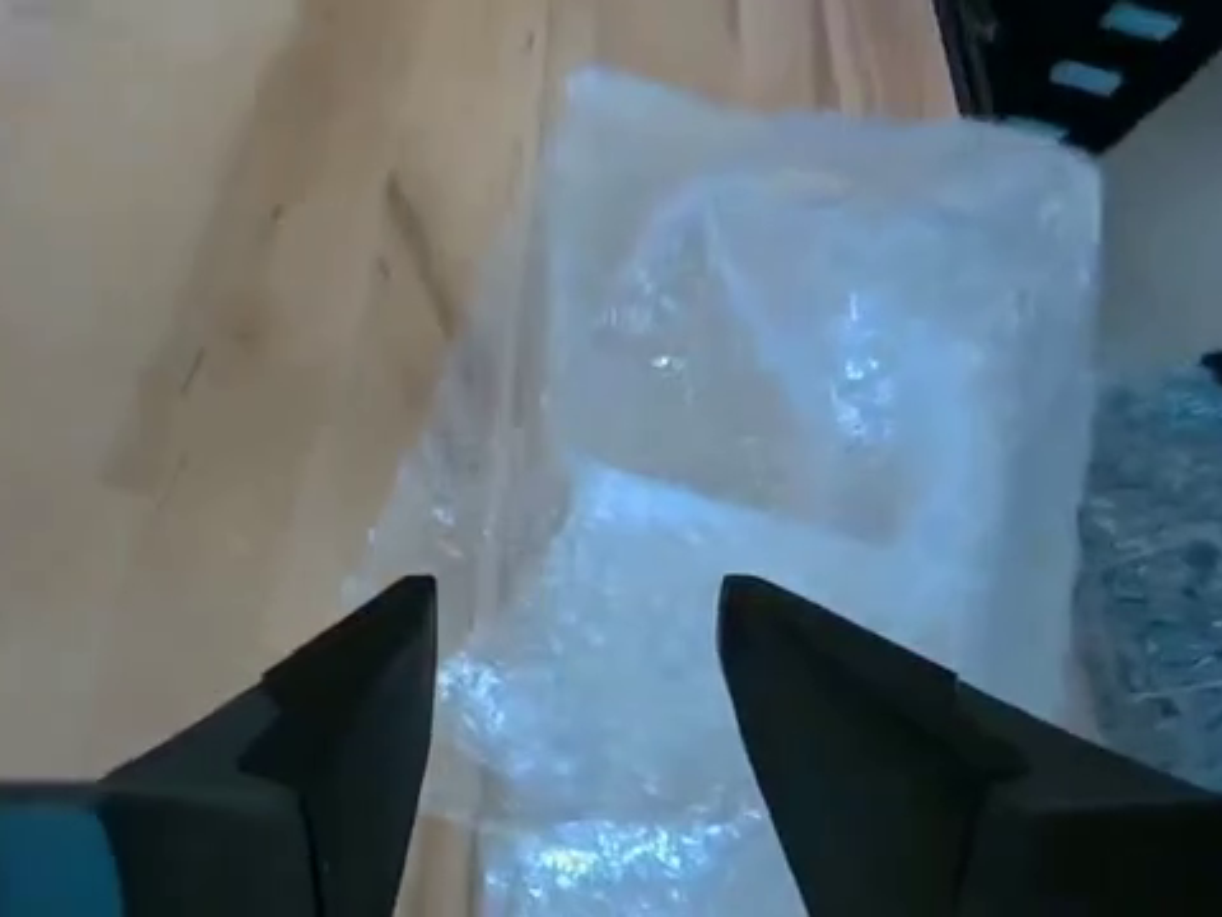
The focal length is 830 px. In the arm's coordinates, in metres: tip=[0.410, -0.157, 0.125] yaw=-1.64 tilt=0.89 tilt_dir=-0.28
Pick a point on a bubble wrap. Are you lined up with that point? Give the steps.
Bubble wrap: at (767, 380)
Going straight down, the gripper lands at: (427, 764)
Gap right in the image ≈ 0.113 m
Gap up in the image ≈ 0.132 m
Image right, in the arm's axes = (cos(yaw), sin(yaw)) = (cos(-1.64), sin(-1.64)) = (-0.069, -0.998)
Image up, in the arm's axes = (-sin(yaw), cos(yaw)) = (0.998, -0.069)
Move = gap right × image right + gap up × image up = 0.113 × (-0.069, -0.998) + 0.132 × (0.998, -0.069) = (0.124, -0.122) m
New position = tip + move = (0.410, -0.157) + (0.124, -0.122) = (0.534, -0.279) m
Distance to move = √(0.124² + (-0.122)²) = 0.174 m
Lined up (within 0.02 m)? 0.174 ≥ 0.02, so no
